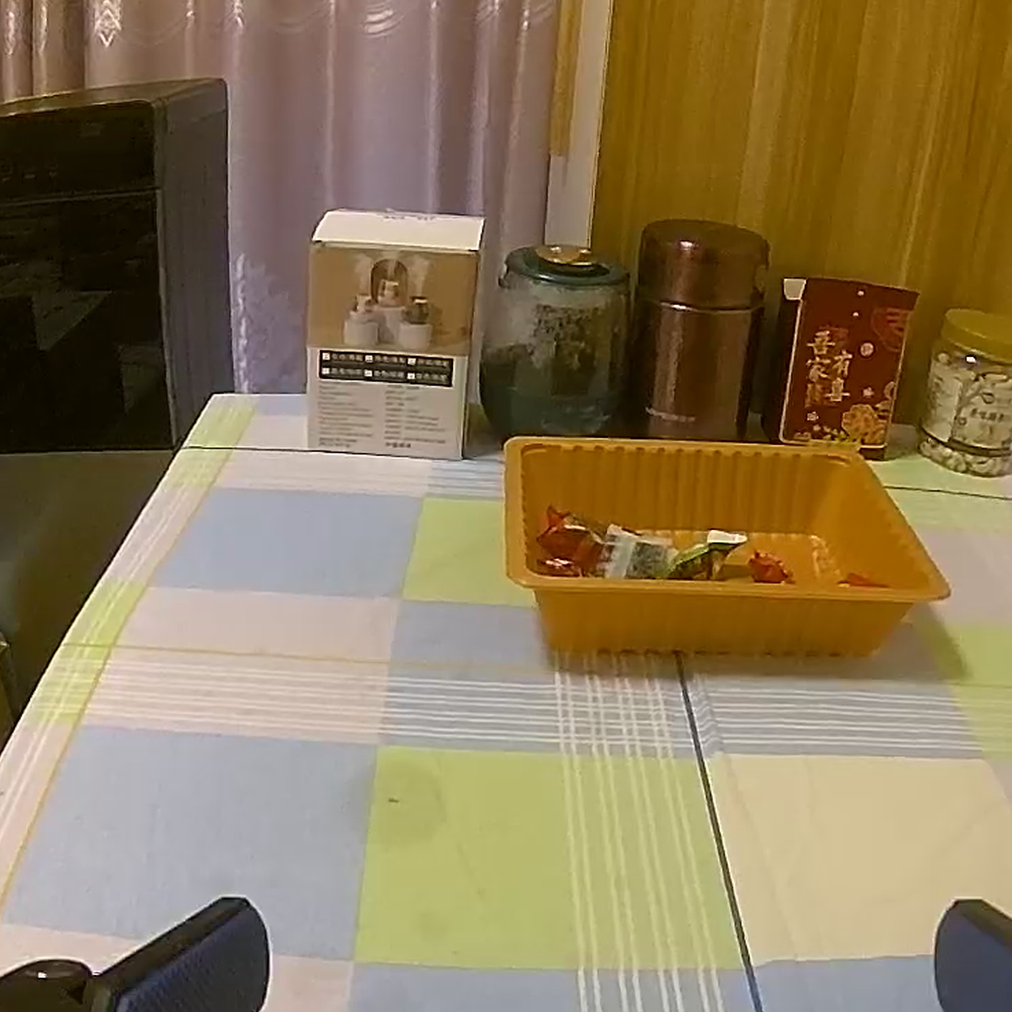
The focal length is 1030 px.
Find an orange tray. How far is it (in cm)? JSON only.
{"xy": [809, 506], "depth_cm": 77.2}
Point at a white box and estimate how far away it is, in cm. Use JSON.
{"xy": [390, 276], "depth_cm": 74.1}
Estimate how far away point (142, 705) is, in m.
0.546
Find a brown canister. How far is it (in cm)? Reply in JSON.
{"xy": [702, 276], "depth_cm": 79.9}
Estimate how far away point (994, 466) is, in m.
0.913
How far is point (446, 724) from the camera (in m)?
0.565
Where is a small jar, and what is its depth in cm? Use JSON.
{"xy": [985, 357], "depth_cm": 86.1}
